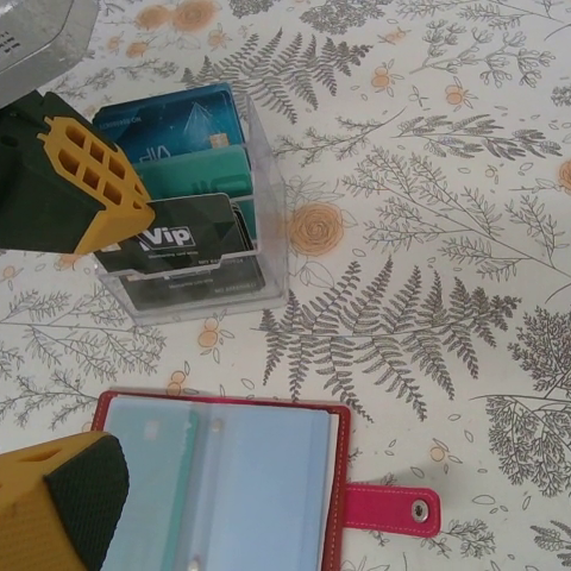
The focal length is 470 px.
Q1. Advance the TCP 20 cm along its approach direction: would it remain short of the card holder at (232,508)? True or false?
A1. false

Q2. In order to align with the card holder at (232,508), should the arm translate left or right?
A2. left

